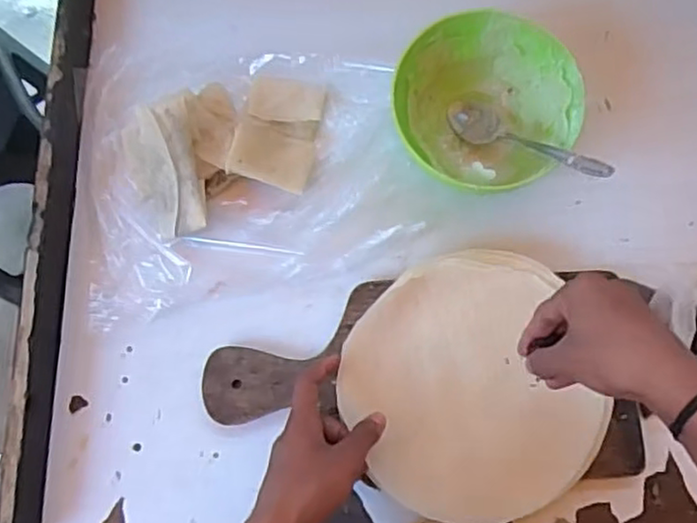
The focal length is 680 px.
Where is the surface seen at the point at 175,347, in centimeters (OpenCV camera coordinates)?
(-14.7, 7.3, 57.3)

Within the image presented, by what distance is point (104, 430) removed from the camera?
56.4cm

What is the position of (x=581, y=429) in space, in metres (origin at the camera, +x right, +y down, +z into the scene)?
(0.181, 0.130, 0.522)

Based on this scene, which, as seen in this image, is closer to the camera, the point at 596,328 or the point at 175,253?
the point at 596,328

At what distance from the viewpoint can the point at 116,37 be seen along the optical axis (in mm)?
631

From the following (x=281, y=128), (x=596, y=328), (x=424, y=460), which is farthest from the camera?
(x=281, y=128)

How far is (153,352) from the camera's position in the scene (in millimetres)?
575

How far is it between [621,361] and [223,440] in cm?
32.3

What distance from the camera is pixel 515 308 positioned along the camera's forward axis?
1.796ft

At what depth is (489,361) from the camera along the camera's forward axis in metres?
0.548

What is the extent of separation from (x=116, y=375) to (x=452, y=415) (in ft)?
0.927

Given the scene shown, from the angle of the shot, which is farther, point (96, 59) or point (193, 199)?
point (96, 59)

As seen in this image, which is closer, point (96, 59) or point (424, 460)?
point (424, 460)

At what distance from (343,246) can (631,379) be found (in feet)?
0.890

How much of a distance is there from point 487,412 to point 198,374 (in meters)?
0.240

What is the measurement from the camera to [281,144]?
59.4 cm

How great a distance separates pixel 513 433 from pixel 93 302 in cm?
36.9

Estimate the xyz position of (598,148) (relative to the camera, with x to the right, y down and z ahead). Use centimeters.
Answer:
(22.2, -10.0, 59.9)

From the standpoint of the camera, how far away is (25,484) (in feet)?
1.737

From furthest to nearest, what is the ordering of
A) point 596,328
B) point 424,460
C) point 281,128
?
point 281,128 > point 424,460 > point 596,328

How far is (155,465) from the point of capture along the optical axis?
55.9 centimetres

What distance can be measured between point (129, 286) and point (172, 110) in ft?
0.507

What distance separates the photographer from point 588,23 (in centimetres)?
63.3
